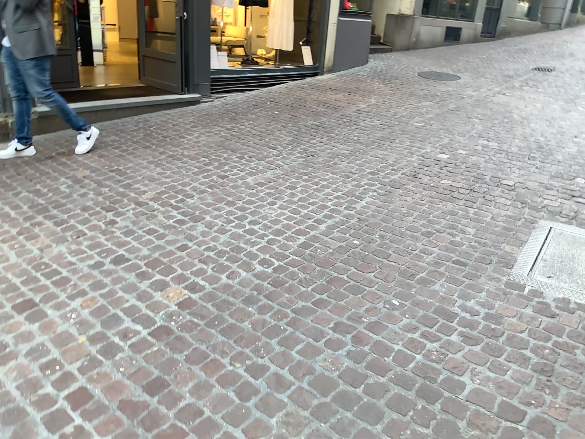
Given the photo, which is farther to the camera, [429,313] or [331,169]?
[331,169]

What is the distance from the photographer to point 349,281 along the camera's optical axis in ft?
8.48

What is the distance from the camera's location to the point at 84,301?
2387 mm

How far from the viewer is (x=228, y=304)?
7.82 ft

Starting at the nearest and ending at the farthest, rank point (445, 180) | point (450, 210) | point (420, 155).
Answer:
point (450, 210), point (445, 180), point (420, 155)

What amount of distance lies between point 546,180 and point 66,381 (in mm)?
3745

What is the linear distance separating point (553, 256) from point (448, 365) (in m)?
1.32

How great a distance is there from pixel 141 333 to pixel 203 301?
35 cm

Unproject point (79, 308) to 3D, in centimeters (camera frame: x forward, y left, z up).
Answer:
(234, 100, -43)

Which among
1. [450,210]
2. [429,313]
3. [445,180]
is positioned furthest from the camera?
[445,180]

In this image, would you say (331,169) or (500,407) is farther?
(331,169)

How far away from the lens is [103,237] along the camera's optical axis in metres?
2.99

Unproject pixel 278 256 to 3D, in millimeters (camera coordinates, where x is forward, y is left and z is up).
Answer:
(2822, 52, -211)

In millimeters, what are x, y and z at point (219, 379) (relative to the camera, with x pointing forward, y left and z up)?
(1922, 271, -633)

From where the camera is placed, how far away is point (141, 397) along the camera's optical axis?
183 centimetres

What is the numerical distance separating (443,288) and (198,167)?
7.83 ft

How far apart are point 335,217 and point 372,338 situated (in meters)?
1.29

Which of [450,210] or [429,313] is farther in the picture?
[450,210]

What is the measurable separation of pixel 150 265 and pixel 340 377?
1292 mm

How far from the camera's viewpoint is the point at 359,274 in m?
2.65

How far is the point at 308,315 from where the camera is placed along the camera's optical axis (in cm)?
231

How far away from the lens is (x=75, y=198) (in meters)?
3.51

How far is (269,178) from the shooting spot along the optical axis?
12.9ft
